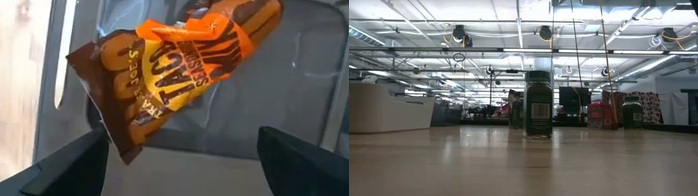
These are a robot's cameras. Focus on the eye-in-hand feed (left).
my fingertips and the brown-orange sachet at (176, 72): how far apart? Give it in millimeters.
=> Roughly 46 millimetres
